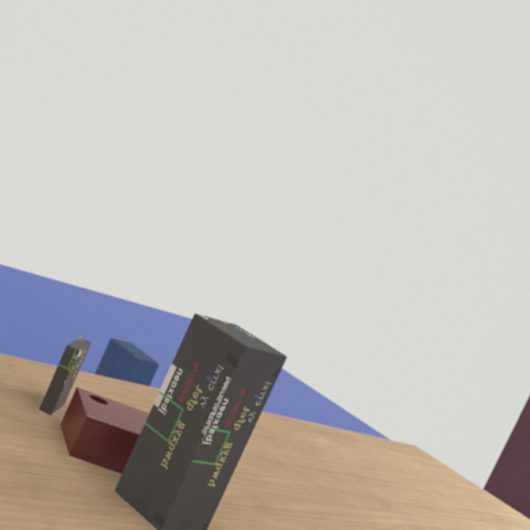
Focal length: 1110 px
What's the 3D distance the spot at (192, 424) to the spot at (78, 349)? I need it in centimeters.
17.9
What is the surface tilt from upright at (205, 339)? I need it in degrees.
0
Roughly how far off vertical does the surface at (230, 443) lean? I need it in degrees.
0
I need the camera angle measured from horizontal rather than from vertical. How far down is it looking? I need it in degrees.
5
